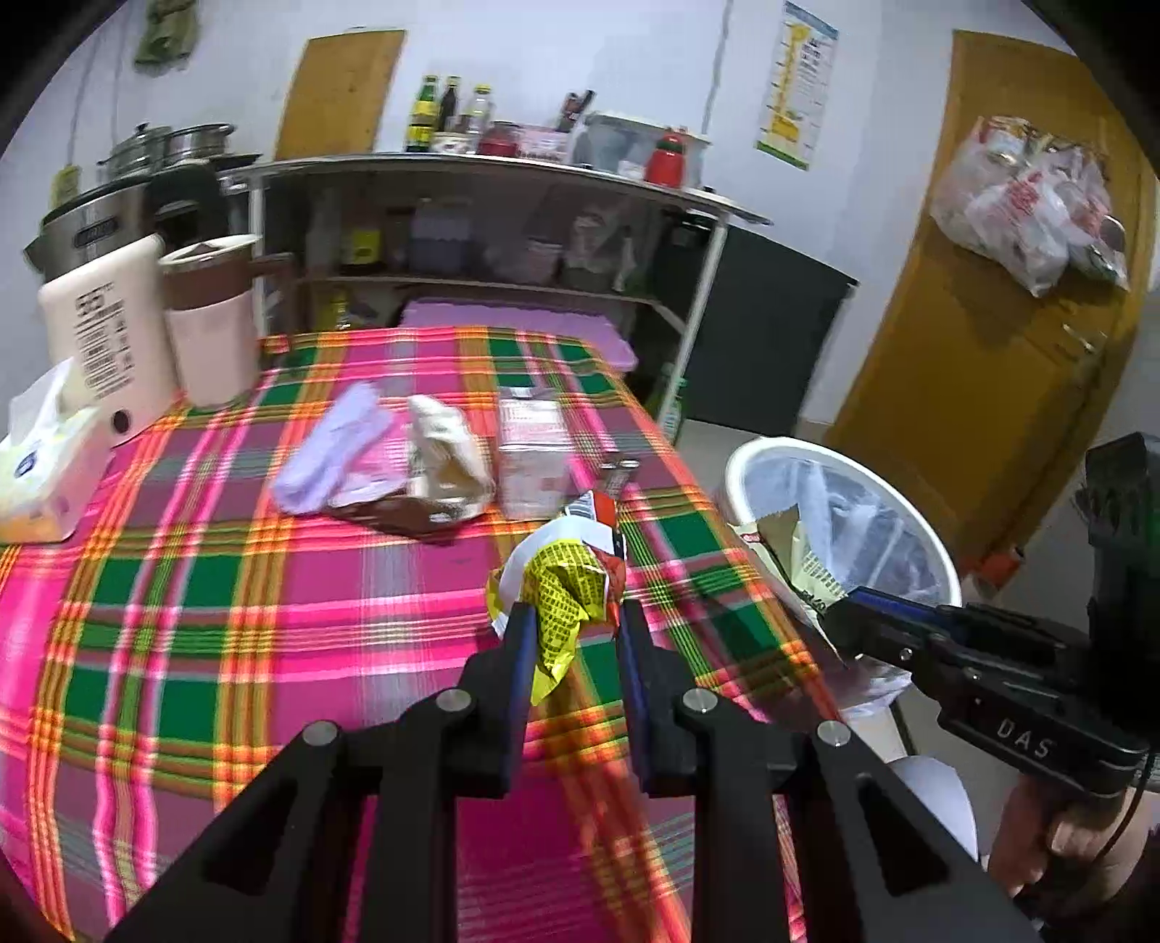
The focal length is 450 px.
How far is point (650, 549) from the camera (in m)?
0.259
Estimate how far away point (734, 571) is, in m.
0.257
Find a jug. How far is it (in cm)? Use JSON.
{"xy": [209, 318], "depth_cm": 22.9}
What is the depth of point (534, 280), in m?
1.082
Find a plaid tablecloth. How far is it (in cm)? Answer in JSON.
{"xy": [217, 580], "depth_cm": 17.6}
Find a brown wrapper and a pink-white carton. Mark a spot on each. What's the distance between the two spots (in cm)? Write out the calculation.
Brown wrapper: pixel (406, 519), depth ≈ 22.1 cm
Pink-white carton: pixel (533, 456), depth ≈ 22.9 cm
Offset in the image plane ≈ 7.4 cm
Depth offset = 22.9 - 22.1 = 0.8 cm
Straight-line distance = √(offset in the image plane² + depth offset²) = √(7.4² + 0.8²) = 7.4 cm
